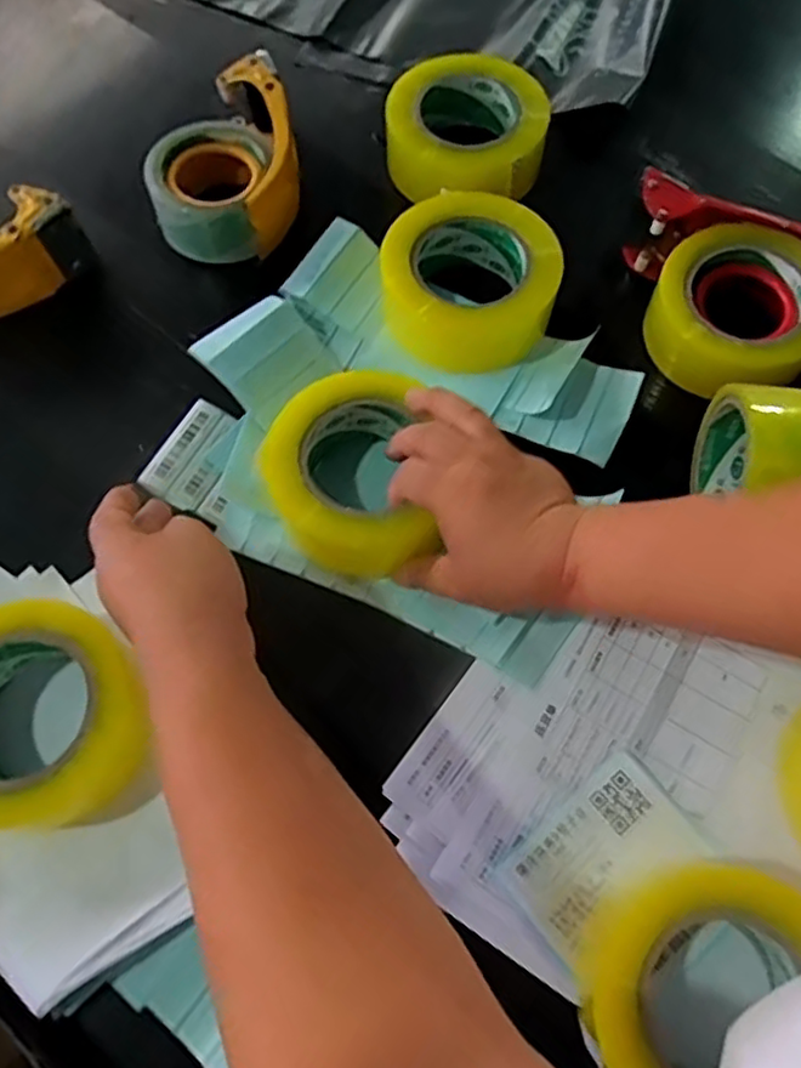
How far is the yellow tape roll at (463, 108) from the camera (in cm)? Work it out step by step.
Edges: (383, 118), (550, 118)
Actual span ~ 13.7 cm
Span in the image = 550 - 383 = 167 px
Focal length ~ 740 px
Distance from the camera = focal length * actual span / span in the image = 740 * 13.7 / 167 = 60.7 cm
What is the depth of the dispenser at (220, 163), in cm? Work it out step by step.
Edges: (243, 56), (243, 262)
Actual span ~ 16.3 cm
Span in the image = 262 - 56 = 206 px
Distance from the camera = focal length * actual span / span in the image = 740 * 16.3 / 206 = 58.6 cm
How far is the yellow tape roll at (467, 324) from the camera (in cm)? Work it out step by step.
Edges: (378, 269), (564, 269)
Actual span ~ 13.8 cm
Span in the image = 564 - 378 = 186 px
Distance from the camera = focal length * actual span / span in the image = 740 * 13.8 / 186 = 54.9 cm
